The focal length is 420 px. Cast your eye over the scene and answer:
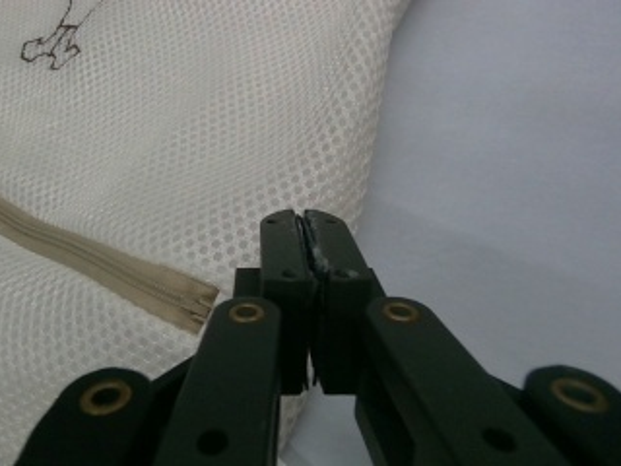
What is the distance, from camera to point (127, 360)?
12.7 centimetres

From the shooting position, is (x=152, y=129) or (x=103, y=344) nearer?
(x=103, y=344)

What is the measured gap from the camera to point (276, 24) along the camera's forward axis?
0.200 meters

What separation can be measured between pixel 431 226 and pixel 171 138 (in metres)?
0.119

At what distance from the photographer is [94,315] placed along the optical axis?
142mm

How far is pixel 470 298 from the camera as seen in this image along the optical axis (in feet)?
0.469

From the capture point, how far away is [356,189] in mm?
152

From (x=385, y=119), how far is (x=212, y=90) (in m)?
0.081

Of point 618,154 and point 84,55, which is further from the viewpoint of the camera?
point 84,55

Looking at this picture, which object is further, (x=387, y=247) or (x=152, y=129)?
(x=152, y=129)

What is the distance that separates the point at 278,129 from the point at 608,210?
0.396ft

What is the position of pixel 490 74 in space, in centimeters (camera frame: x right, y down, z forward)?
(7.0, -6.3, 17.2)

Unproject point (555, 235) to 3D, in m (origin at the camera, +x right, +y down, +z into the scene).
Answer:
(0.080, 0.001, 0.145)

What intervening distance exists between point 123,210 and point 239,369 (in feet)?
0.451

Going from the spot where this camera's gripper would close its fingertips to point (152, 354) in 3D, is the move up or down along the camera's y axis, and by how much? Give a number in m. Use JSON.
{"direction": "down", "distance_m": 0.031}

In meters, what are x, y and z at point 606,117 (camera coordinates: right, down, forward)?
(0.104, -0.041, 0.158)

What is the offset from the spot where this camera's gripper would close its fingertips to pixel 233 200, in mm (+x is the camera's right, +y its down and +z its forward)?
(-29, -19, 49)

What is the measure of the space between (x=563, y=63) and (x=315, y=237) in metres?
0.137

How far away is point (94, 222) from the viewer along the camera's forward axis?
0.175 meters

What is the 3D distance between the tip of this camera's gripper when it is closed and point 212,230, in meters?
0.056

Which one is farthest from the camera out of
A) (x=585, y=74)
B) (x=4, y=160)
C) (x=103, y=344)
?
(x=4, y=160)

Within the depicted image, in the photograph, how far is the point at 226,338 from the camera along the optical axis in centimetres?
6.6

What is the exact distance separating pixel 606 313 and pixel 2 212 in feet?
0.798

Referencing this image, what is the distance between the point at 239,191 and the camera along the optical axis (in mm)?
163

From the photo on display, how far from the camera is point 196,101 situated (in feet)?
0.636

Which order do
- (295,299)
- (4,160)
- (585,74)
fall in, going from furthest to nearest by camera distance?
(4,160), (585,74), (295,299)

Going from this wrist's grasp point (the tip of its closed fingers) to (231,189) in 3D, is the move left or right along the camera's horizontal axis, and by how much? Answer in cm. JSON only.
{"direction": "left", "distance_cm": 3.1}
